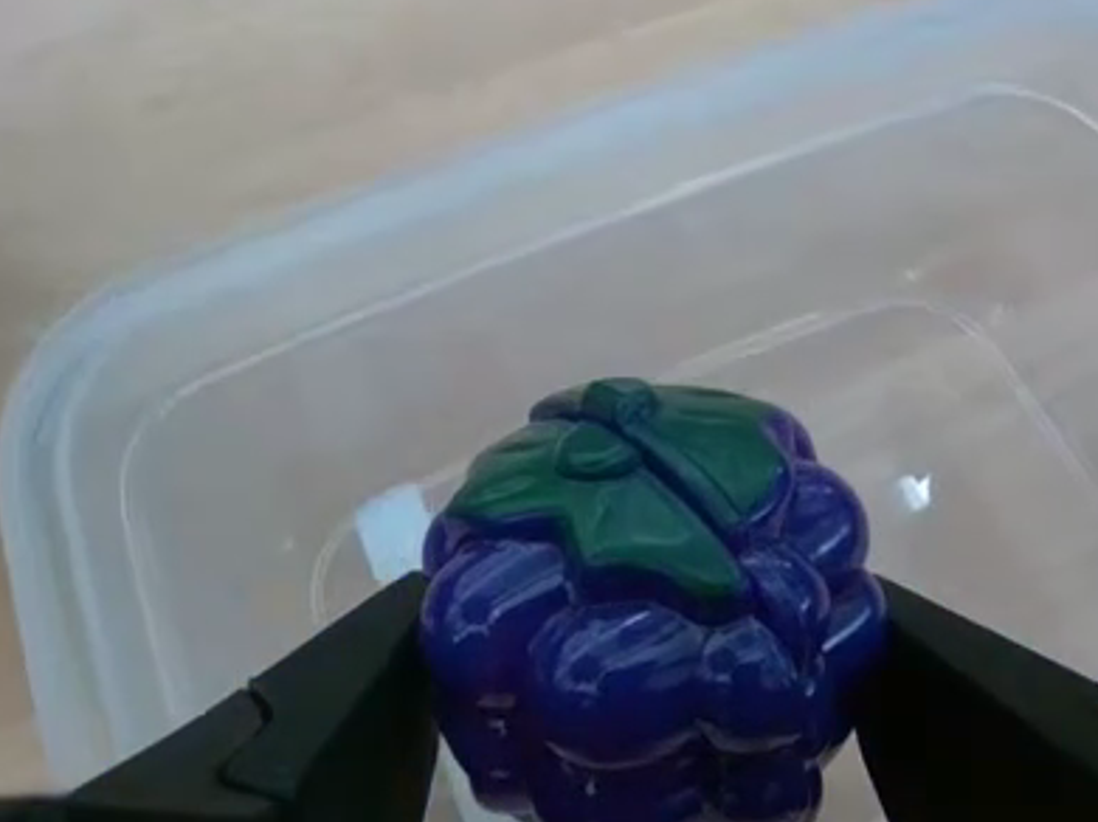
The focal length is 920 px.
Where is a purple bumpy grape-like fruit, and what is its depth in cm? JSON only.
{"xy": [651, 640], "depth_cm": 7.5}
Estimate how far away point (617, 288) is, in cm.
17.4
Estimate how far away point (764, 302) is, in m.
0.17
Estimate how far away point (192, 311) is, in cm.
17.2
